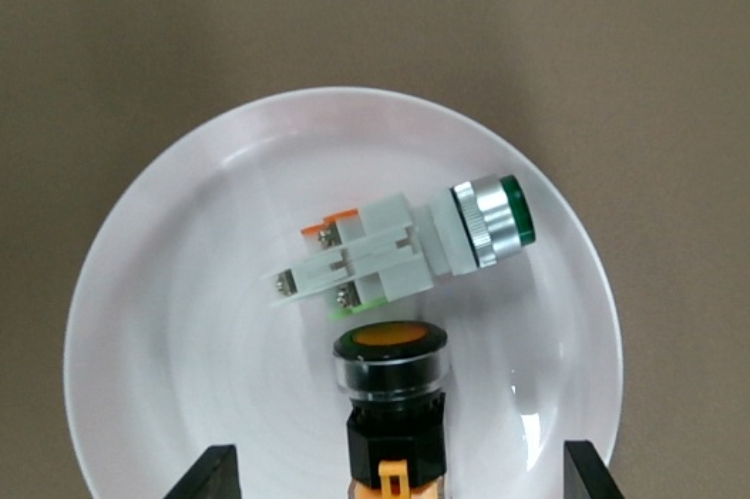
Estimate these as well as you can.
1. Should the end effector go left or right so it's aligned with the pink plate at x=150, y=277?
left
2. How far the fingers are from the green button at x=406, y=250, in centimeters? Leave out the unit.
6.0
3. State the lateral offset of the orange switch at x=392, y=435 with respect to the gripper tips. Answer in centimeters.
left: 0.2
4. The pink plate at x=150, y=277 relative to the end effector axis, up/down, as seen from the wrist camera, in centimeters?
up: 4.6
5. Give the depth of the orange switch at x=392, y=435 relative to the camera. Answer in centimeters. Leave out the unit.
15.8
